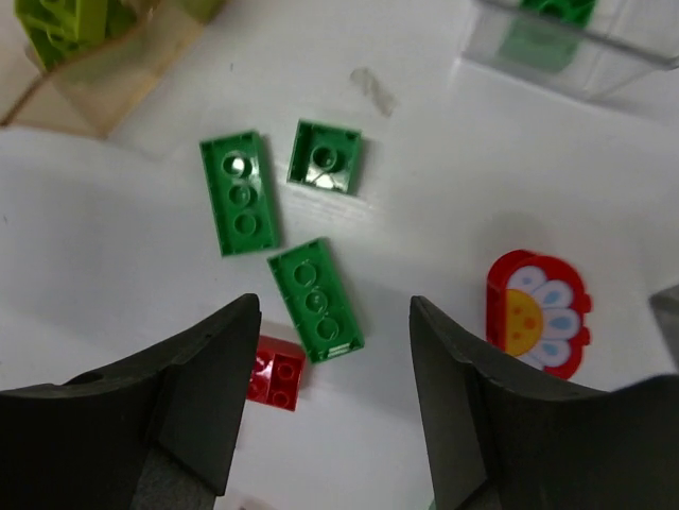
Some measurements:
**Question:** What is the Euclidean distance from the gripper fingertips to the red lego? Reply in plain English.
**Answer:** The straight-line distance between the gripper tips and the red lego is 94 mm.

